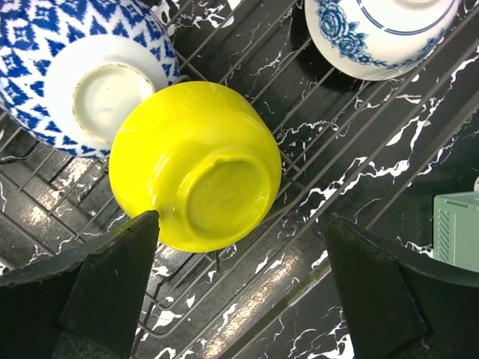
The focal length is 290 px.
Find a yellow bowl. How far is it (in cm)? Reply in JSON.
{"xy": [195, 157], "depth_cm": 15.2}
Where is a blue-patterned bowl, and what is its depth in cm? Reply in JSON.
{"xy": [82, 60], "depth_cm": 15.0}
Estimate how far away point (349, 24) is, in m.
0.205
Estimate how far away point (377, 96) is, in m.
0.274
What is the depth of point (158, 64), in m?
0.175
